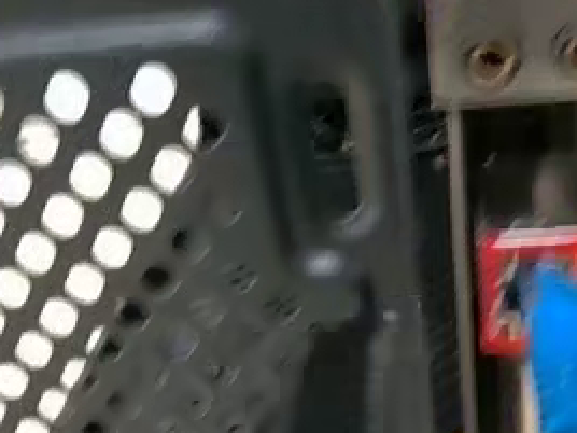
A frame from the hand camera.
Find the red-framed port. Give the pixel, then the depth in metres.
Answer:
<530, 283>, 0.116 m
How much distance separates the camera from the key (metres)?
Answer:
The camera can't see the key from here.
